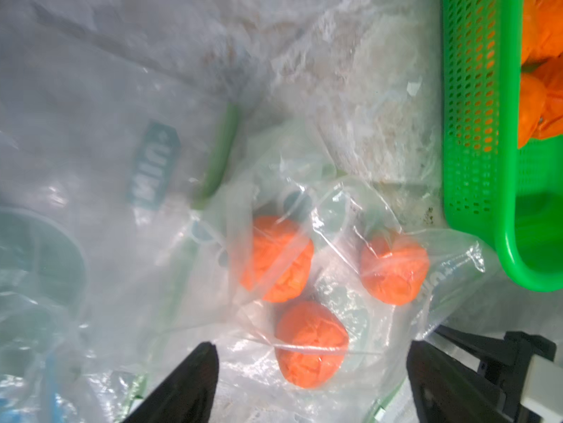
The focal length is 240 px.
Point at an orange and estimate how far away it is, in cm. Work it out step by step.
Location: (308, 326)
Edges: (281, 318), (335, 372)
Span in pixels = √((335 − 281)² + (372 − 318)²) = 76 px
Physical span ≈ 6.7 cm
Depth = focal length × physical span ÷ span in pixels = 240 × 6.7 ÷ 76 = 21.2 cm
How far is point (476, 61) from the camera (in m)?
0.211
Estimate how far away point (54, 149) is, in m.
0.174
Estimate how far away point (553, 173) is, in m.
0.332
